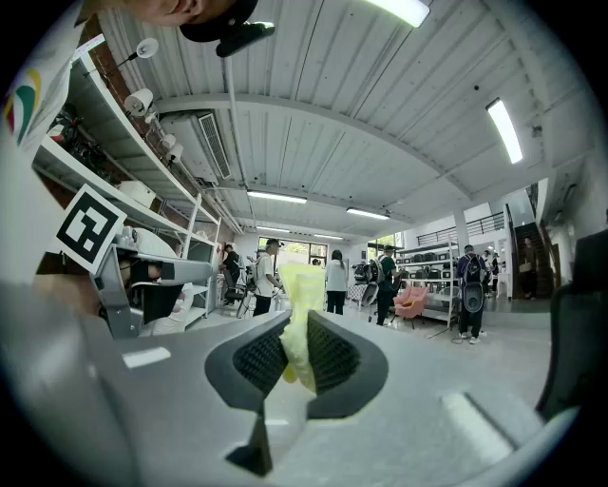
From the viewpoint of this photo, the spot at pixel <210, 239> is 2.5 meters away.
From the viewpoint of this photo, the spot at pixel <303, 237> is 4.9 meters away.
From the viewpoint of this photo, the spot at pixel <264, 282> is 1.8 meters away.
